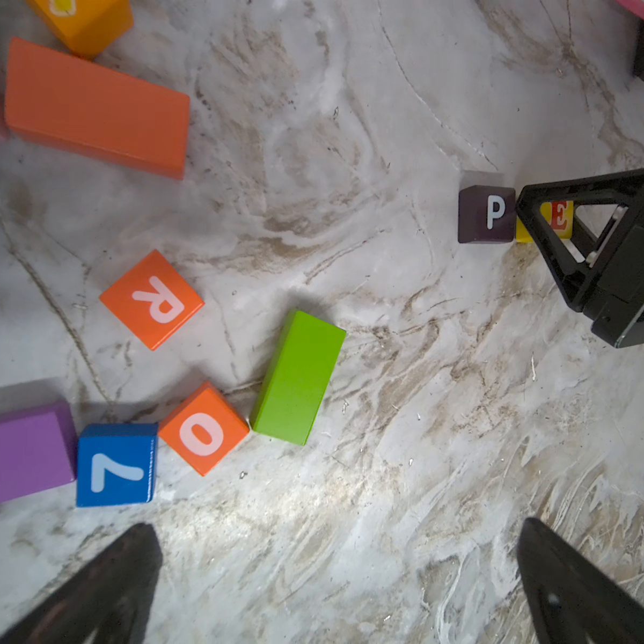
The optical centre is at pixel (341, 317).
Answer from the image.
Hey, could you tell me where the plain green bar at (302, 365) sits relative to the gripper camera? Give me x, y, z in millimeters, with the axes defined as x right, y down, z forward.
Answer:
(-18, 16, 180)
